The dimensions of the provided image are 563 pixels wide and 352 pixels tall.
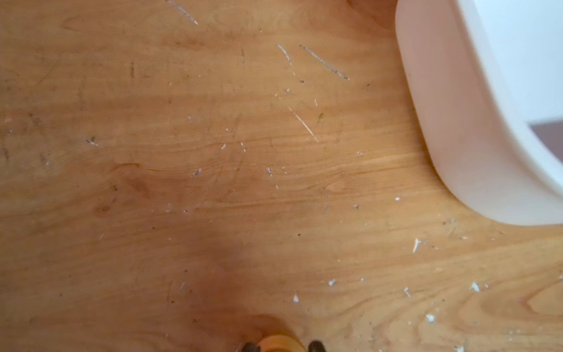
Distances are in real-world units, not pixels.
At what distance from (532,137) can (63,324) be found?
18.9 cm

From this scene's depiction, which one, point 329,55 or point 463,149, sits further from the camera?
point 329,55

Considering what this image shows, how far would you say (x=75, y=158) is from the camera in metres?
0.150

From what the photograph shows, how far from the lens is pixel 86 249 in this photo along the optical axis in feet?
0.449

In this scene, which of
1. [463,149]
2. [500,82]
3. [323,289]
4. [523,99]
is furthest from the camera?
[523,99]

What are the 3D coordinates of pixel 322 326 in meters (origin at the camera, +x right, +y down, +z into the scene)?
(0.019, 0.064, 0.129)

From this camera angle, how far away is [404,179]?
0.493ft

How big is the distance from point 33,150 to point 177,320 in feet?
0.361

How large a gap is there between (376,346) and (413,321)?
20 mm

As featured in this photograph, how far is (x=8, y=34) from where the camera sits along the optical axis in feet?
0.555

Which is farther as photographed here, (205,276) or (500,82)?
(205,276)

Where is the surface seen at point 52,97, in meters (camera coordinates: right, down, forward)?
(-0.123, -0.039, 0.159)

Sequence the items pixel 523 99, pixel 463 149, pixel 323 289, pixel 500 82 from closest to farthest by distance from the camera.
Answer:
1. pixel 500 82
2. pixel 463 149
3. pixel 323 289
4. pixel 523 99

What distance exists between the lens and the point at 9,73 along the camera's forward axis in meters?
0.162

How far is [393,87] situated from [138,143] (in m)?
0.141

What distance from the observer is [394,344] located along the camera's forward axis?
0.128 metres

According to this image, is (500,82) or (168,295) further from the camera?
(168,295)

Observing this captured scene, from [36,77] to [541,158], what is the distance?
22.7cm

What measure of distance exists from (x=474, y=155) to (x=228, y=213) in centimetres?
10.6

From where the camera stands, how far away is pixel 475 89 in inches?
3.89

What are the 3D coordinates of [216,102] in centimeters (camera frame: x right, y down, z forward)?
(-3.5, -3.7, 16.0)

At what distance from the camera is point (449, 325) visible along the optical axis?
131mm

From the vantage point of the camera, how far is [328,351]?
0.126 metres
